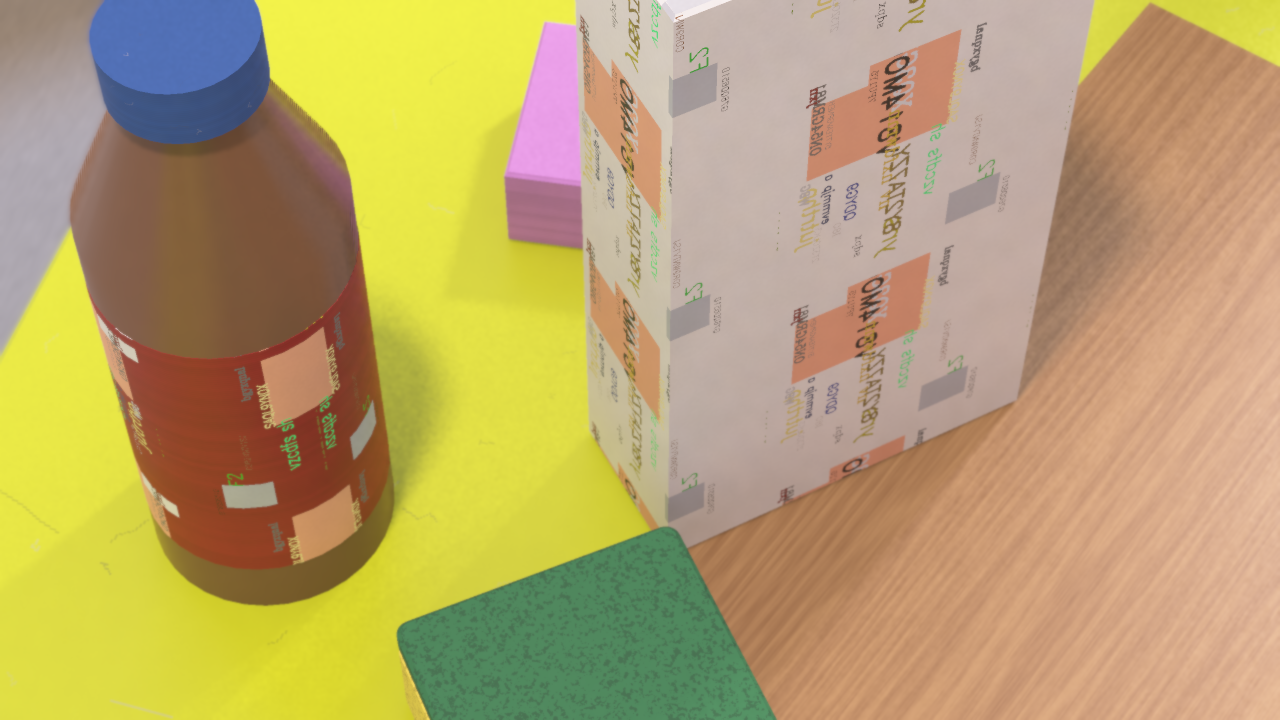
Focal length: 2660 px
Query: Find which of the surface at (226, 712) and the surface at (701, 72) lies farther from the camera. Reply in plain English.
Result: The surface at (226, 712) is farther.
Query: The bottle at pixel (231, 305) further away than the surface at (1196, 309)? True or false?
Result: False.
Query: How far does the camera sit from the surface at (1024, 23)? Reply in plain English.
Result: The depth is 48.9 cm.
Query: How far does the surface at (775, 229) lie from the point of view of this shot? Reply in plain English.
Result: The depth is 50.0 cm.
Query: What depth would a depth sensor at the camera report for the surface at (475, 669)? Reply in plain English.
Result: I'd say 52.7 cm.
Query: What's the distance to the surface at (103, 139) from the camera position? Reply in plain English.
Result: The surface at (103, 139) sits about 48.0 cm away.
